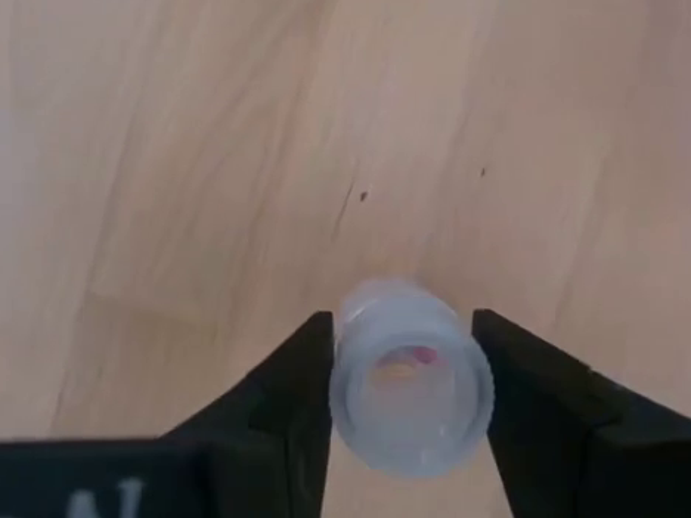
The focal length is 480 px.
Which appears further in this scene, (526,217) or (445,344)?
(526,217)

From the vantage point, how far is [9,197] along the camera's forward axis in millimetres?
146

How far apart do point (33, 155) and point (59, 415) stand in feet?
0.261

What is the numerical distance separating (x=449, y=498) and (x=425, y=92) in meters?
0.129

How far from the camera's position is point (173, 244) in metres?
0.147

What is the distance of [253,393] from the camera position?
2.72 inches

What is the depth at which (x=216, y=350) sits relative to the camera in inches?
5.90

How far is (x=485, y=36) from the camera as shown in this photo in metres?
0.142

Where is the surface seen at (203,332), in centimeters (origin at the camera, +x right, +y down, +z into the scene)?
(-4.4, 2.3, 14.9)

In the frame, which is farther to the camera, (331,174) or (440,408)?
(331,174)

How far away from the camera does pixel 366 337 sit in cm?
9.2

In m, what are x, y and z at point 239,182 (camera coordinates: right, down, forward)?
(-0.032, -0.023, 0.146)

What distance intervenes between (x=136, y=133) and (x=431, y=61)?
91 millimetres

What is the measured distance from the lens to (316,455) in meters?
0.078

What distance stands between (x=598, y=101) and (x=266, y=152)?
103 millimetres

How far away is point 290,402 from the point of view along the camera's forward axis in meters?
0.066

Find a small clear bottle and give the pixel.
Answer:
(412, 378)
